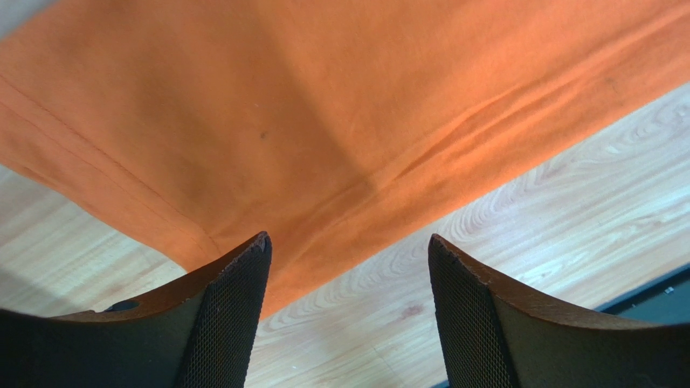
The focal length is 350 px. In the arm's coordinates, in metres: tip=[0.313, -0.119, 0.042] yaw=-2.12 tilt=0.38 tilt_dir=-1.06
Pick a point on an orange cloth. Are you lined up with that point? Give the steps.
Orange cloth: pixel (310, 120)
Where the gripper would land: (338, 207)
Gap right in the picture ≈ -0.012 m
Gap up in the picture ≈ 0.046 m
Picture right, in the arm's axes = (cos(yaw), sin(yaw)) = (cos(-2.12), sin(-2.12)) = (-0.522, -0.853)
Picture up, in the arm's axes = (-sin(yaw), cos(yaw)) = (0.853, -0.522)
Move = gap right * picture right + gap up * picture up = -0.012 * (-0.522, -0.853) + 0.046 * (0.853, -0.522) = (0.046, -0.014) m
Target = tip + move = (0.313, -0.119) + (0.046, -0.014) = (0.359, -0.133) m
Distance to move = sqrt(0.046^2 + (-0.014)^2) = 0.048 m
Lined up (within 0.02 m)? 0.048 >= 0.02, so no
